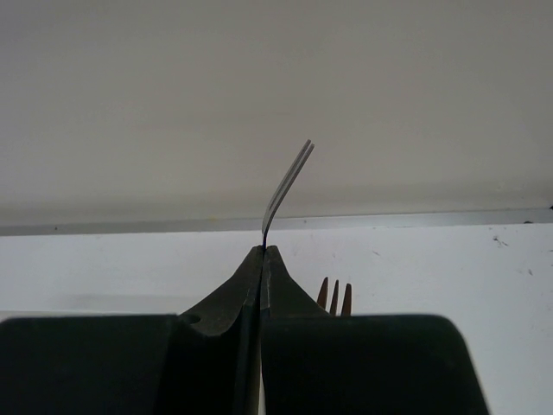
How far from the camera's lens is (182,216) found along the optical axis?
44.7cm

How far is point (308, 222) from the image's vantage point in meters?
0.419

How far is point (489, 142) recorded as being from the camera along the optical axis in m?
0.342

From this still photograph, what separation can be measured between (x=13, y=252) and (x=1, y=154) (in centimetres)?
12.7

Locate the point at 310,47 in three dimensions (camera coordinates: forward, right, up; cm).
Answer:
(27.7, 2.6, 13.2)

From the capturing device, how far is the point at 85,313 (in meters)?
0.354

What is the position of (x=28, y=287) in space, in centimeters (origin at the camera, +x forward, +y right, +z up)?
(38.6, -28.5, -8.9)

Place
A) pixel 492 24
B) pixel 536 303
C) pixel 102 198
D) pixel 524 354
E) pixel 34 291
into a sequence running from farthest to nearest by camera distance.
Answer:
1. pixel 102 198
2. pixel 34 291
3. pixel 536 303
4. pixel 524 354
5. pixel 492 24

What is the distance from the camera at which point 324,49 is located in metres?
0.278

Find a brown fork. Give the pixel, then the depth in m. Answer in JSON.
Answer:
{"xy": [334, 296], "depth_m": 0.340}

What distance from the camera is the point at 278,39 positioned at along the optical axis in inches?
10.77

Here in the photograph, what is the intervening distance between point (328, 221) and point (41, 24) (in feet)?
1.089

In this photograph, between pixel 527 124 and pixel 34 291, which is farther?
pixel 34 291

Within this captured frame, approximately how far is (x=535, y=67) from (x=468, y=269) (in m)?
0.192

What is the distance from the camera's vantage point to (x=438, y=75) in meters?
0.292

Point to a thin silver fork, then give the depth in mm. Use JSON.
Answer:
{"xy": [288, 183], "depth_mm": 392}

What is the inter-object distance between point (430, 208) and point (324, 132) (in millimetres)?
175

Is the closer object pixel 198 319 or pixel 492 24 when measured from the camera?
pixel 198 319

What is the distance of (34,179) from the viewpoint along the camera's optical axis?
0.406 meters
